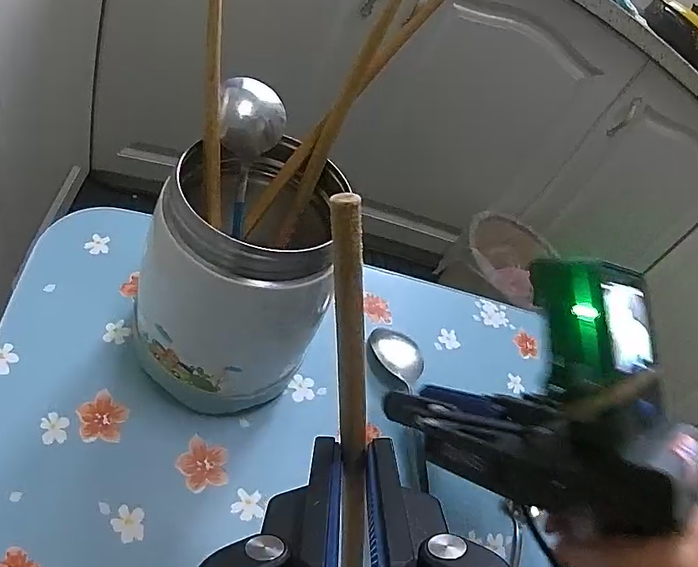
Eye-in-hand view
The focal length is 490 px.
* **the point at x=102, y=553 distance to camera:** 195 mm
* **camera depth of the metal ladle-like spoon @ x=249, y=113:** 219 mm
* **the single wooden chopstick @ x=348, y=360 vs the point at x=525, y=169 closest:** The single wooden chopstick @ x=348, y=360
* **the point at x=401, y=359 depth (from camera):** 333 mm
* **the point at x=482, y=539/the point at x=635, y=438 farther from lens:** The point at x=482, y=539
